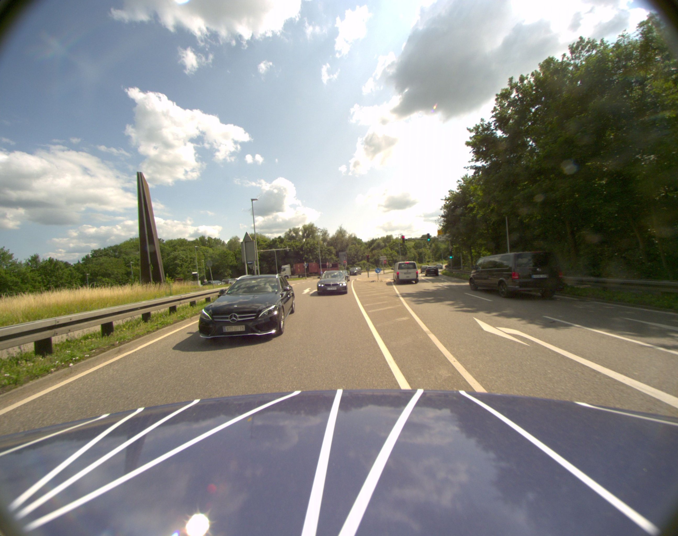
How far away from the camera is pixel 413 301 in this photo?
11299 mm

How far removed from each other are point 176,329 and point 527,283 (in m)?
11.9

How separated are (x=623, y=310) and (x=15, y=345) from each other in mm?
14664

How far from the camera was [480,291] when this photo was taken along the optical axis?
1276cm

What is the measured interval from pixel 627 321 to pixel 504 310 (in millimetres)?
2752

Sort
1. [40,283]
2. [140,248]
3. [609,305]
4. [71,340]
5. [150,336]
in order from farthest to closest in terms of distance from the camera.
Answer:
[40,283]
[140,248]
[609,305]
[150,336]
[71,340]

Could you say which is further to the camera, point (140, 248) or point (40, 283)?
point (40, 283)

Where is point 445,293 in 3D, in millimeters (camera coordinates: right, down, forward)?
(6034, 1310, 13664)

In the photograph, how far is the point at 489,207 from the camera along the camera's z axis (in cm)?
1897

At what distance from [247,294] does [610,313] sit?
11.2m

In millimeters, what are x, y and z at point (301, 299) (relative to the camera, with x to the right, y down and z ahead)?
(-2164, 1618, 13421)

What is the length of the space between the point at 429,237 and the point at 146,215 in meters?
34.3

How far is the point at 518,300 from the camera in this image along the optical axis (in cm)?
936

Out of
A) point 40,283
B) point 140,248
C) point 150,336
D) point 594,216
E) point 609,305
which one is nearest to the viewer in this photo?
point 150,336

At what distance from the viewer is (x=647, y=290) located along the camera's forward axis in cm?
759

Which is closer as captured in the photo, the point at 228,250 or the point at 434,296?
the point at 434,296

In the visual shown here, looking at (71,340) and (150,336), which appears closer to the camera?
(71,340)

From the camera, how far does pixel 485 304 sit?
961 centimetres

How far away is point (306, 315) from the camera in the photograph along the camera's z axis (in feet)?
28.5

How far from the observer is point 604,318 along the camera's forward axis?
22.0 ft

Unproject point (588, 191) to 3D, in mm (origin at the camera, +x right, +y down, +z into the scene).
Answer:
(10898, -3451, 10450)

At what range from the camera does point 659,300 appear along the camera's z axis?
24.3ft

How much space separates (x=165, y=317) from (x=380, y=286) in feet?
50.5
